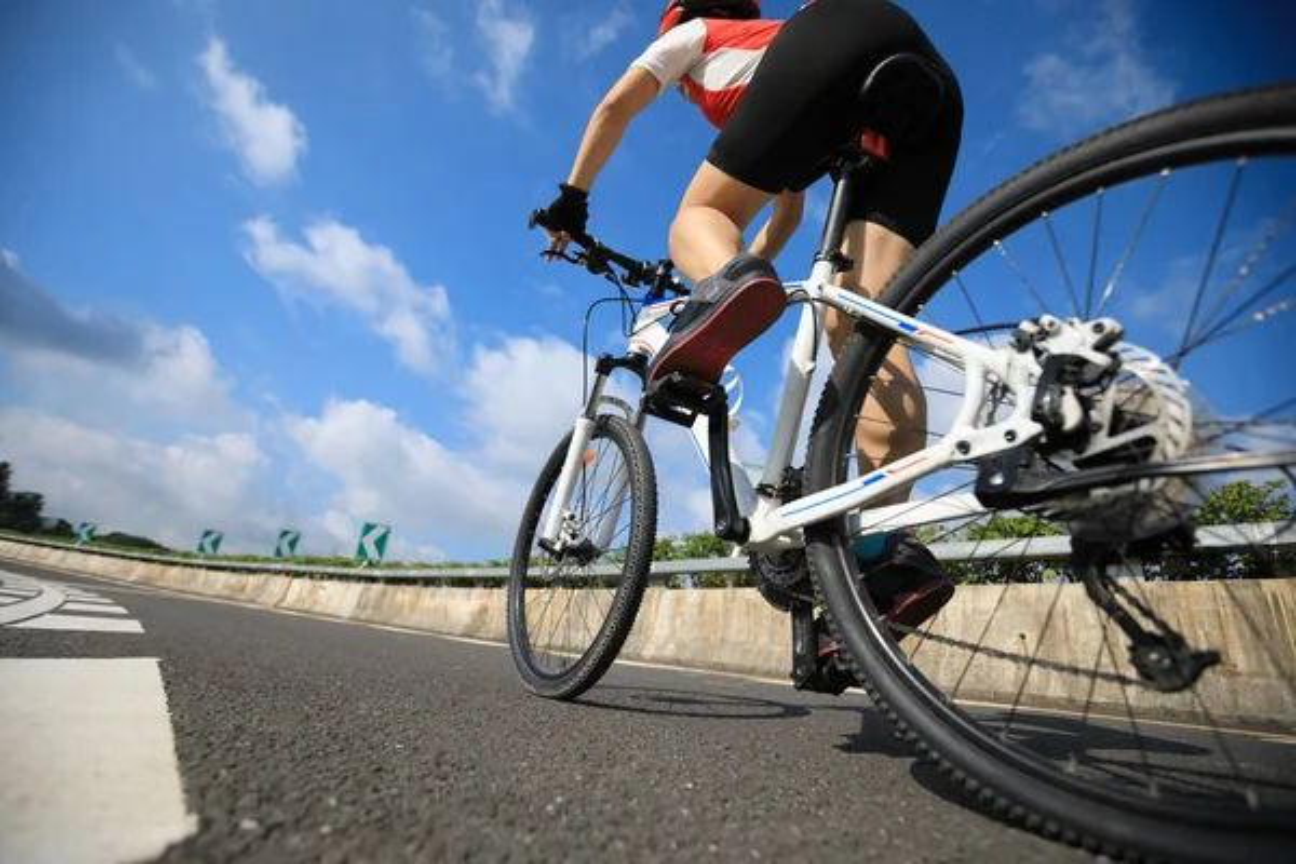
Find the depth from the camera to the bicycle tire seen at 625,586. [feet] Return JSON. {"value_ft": 5.5}
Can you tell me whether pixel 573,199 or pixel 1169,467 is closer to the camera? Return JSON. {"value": "pixel 1169,467"}
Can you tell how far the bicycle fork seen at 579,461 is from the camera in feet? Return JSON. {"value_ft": 7.0}
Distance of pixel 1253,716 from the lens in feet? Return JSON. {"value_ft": 6.5}
